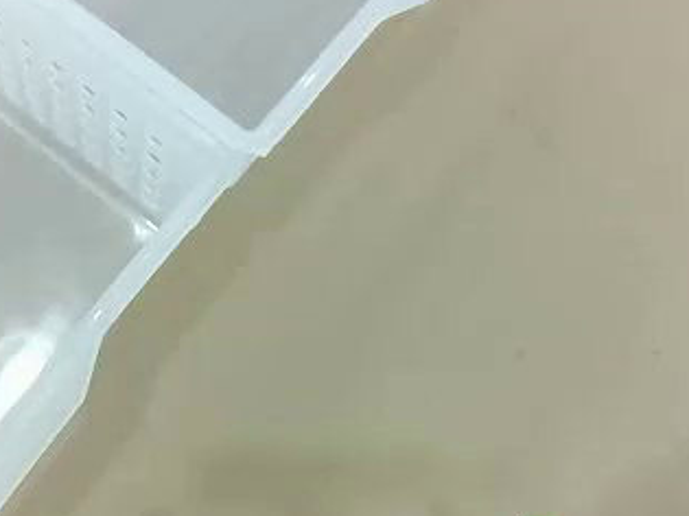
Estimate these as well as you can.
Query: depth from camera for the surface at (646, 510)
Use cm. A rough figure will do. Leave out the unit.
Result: 28
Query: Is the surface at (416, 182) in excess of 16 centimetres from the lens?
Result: Yes.
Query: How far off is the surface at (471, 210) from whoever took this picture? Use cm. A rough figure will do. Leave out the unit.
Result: 29
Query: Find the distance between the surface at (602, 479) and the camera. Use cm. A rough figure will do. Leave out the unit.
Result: 28
